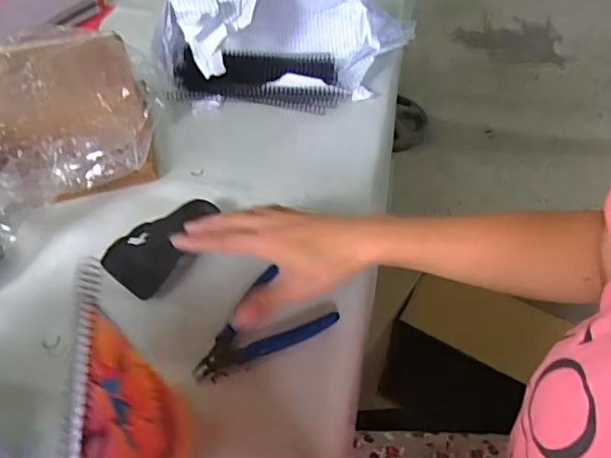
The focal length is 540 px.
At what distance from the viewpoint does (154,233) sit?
1.702 feet

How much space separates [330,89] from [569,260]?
394mm

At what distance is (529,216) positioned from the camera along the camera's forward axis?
1.329ft

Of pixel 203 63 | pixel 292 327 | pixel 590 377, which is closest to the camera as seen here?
pixel 590 377

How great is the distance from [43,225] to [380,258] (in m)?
0.352

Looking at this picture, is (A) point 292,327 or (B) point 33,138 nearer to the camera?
(A) point 292,327

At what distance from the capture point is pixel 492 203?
1.789m

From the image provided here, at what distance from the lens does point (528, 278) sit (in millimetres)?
412

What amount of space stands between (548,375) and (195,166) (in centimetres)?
44.2

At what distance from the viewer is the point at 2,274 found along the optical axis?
20.28 inches

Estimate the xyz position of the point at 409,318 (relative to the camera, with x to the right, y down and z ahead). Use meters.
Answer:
(0.204, 0.174, 1.061)

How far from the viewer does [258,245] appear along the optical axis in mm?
421

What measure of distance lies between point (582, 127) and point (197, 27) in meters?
1.841

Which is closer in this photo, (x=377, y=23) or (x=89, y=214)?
(x=89, y=214)

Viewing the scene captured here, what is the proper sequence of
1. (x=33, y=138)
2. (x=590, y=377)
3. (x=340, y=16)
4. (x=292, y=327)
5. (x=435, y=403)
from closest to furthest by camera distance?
(x=590, y=377) < (x=292, y=327) < (x=33, y=138) < (x=340, y=16) < (x=435, y=403)

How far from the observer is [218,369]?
43.5 cm

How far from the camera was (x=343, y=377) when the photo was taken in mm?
450

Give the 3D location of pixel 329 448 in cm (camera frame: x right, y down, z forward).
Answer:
(1.9, 17.0, 42.2)

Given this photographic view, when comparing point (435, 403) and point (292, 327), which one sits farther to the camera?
point (435, 403)

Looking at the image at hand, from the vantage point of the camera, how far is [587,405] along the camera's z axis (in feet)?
0.862

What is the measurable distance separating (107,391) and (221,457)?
128 mm

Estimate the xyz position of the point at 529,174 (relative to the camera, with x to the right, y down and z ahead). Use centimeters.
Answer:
(75.6, -18.5, 182.0)

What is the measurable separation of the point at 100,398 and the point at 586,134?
2154 millimetres
